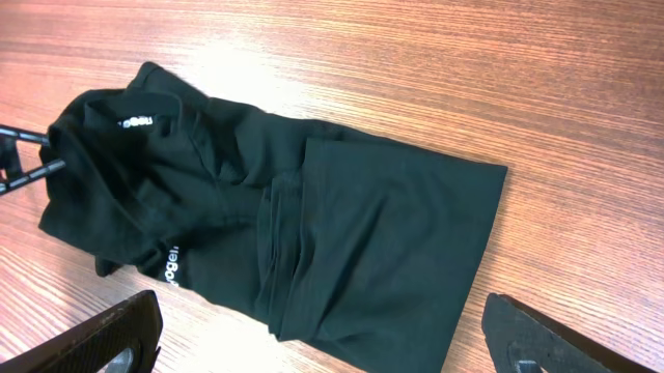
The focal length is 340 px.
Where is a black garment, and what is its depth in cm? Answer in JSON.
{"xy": [314, 222], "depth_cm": 29.4}
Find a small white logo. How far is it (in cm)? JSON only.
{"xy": [171, 264], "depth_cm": 32.1}
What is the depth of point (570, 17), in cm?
25.9
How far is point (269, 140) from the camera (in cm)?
31.3
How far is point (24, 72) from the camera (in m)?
0.442
